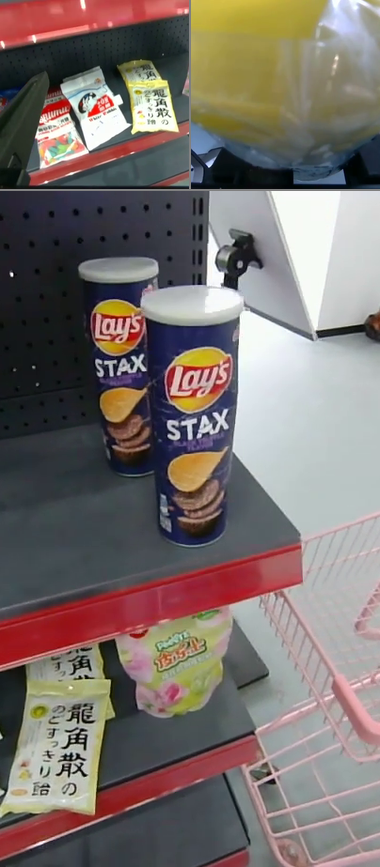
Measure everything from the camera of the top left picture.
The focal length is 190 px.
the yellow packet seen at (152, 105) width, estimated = 12 centimetres
